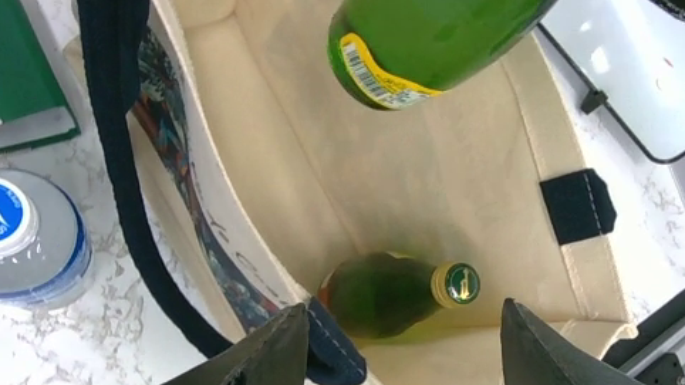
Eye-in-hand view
Q1. Should an alarm that triggers when the green book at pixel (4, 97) is right of the gripper in the camera view stay silent?
A1. yes

Q2. As seen from the camera, a string stretched from the gripper to the green book would run in which direction, right or left?
A2. left

